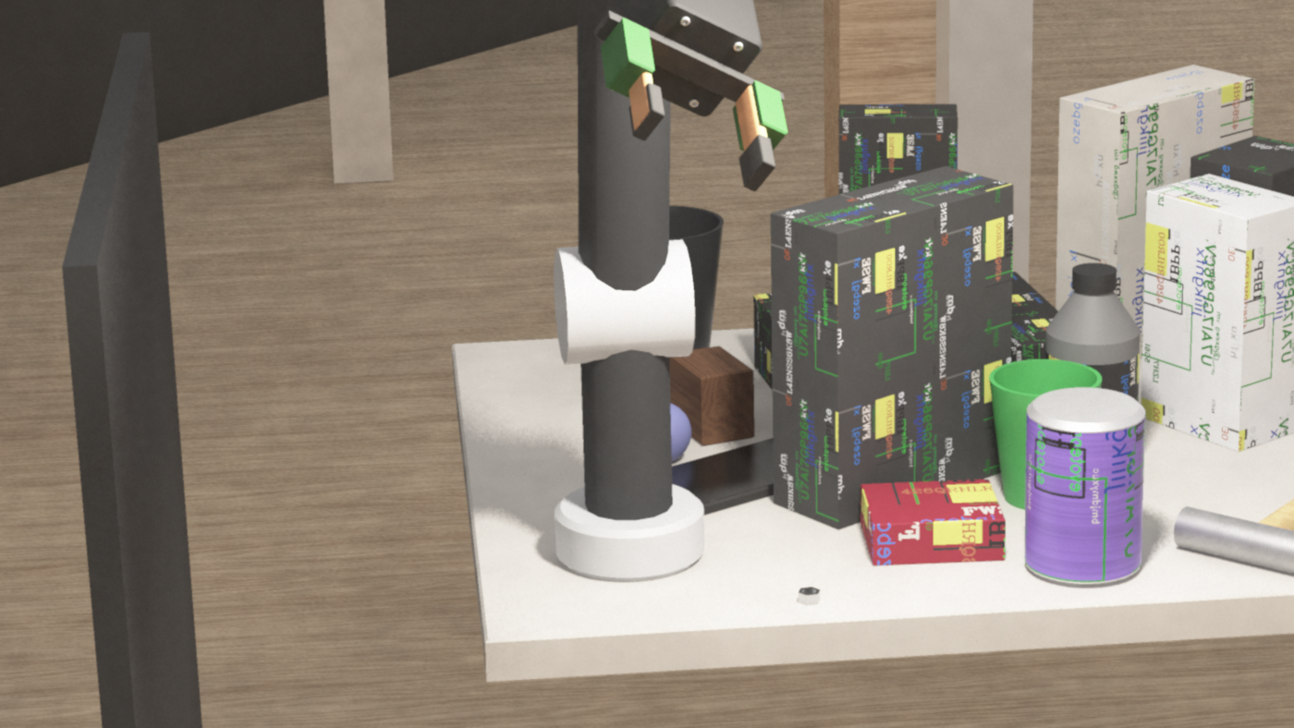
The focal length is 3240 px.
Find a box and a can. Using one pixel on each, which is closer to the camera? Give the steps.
Box: at (1219, 311), depth ~ 224.1 cm
Can: at (1084, 486), depth ~ 201.4 cm
Comparison: 201.4 < 224.1
Closer to the camera: can
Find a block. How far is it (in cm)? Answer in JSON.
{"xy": [714, 394], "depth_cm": 228.3}
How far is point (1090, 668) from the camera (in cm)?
359.5
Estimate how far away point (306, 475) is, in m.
4.216
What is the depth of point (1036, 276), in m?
4.941
